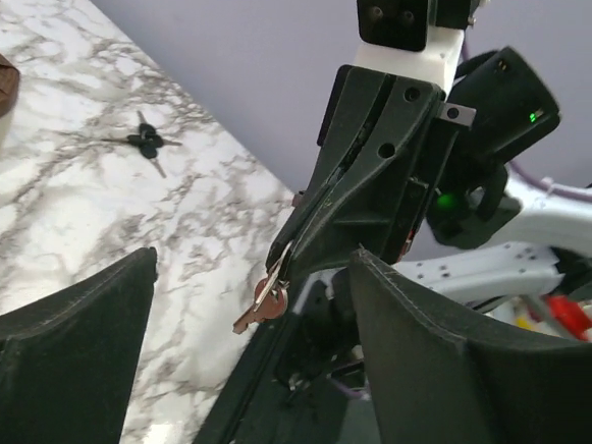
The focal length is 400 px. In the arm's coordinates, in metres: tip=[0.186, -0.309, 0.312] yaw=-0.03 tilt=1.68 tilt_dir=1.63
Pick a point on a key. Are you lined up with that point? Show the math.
Key: at (273, 306)
Where the gripper would land if it went straight down: below the image
Error right in the image ≈ 0.029 m
Error up in the image ≈ 0.006 m
Image right, in the arm's axes = (cos(yaw), sin(yaw)) = (cos(-0.03), sin(-0.03)) = (1.000, -0.030)
Image up, in the arm's axes = (-sin(yaw), cos(yaw)) = (0.030, 1.000)
Move = error right × image right + error up × image up = 0.029 × (1.000, -0.030) + 0.006 × (0.030, 1.000) = (0.029, 0.005) m
Target = tip + move = (0.186, -0.309) + (0.029, 0.005) = (0.215, -0.304) m
Distance to move = √(0.029² + 0.005²) = 0.029 m
Lined up (within 0.02 m)? 0.029 ≥ 0.02, so no
